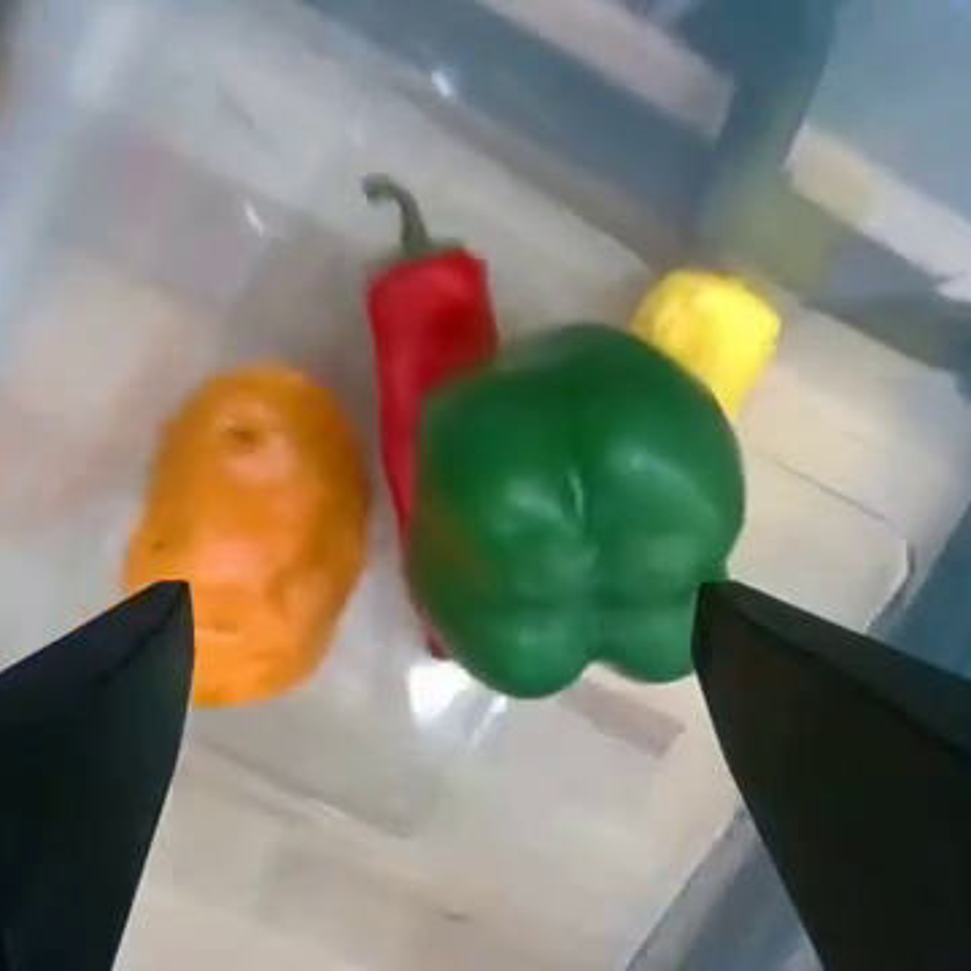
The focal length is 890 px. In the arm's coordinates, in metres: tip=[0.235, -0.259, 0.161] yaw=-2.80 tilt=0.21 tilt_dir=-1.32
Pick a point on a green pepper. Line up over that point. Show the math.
Green pepper: at (578, 513)
Going straight down, the gripper lands at: (426, 506)
Gap right in the picture ≈ 0.028 m
Gap up in the picture ≈ 0.003 m
Picture right, in the arm's axes = (cos(yaw), sin(yaw)) = (cos(-2.80), sin(-2.80)) = (-0.942, -0.335)
Picture up, in the arm's axes = (-sin(yaw), cos(yaw)) = (0.335, -0.942)
Move = gap right · picture right + gap up · picture up = 0.028 · (-0.942, -0.335) + 0.003 · (0.335, -0.942) = (-0.025, -0.012) m
Goal = tip + move = (0.235, -0.259) + (-0.025, -0.012) = (0.210, -0.271) m
Length of the move = √((-0.025)² + (-0.012)²) = 0.028 m
Already lined up (within 0.02 m)? 0.028 ≥ 0.02, so no
